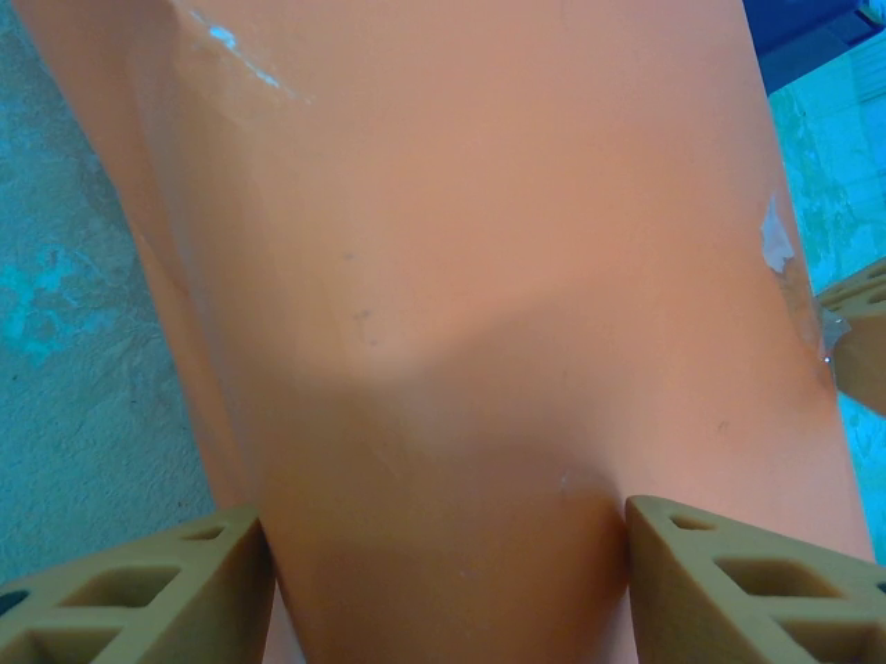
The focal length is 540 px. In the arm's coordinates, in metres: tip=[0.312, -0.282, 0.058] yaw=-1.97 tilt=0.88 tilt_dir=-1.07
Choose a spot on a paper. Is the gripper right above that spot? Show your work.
Paper: pixel (471, 277)
Where the gripper would land: (442, 525)
Offset right in the image ≈ -0.012 m, after correcting for the viewing angle (in raw pixels, the point is right of the landing spot)
Offset up in the image ≈ 0.037 m
Image right, in the arm's axes = (cos(yaw), sin(yaw)) = (cos(-1.97), sin(-1.97)) = (-0.389, -0.921)
Image up, in the arm's axes = (-sin(yaw), cos(yaw)) = (0.921, -0.389)
Move = offset right * image right + offset up * image up = -0.012 * (-0.389, -0.921) + 0.037 * (0.921, -0.389) = (0.039, -0.003) m
New position = tip + move = (0.312, -0.282) + (0.039, -0.003) = (0.351, -0.285) m
Length of the move = sqrt(0.039^2 + (-0.003)^2) = 0.039 m
Lined up (within 0.02 m)? 0.039 >= 0.02, so no
